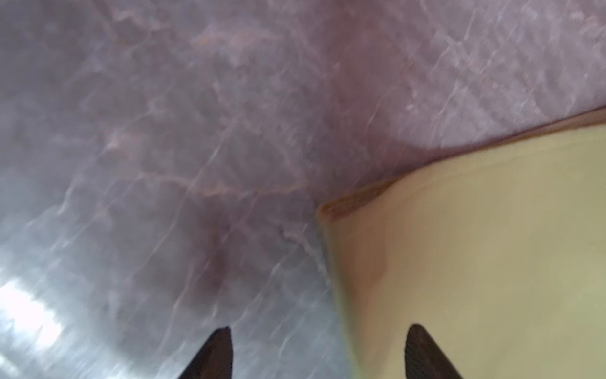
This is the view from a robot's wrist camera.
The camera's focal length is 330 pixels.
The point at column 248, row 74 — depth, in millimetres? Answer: 110 millimetres
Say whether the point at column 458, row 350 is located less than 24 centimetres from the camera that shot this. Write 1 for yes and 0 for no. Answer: 1
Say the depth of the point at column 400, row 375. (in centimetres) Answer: 13.9 centimetres
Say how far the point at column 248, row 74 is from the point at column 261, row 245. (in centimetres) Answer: 5.5 centimetres
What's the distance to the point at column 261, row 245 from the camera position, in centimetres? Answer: 11.8 centimetres
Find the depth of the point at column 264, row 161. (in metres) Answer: 0.115 metres
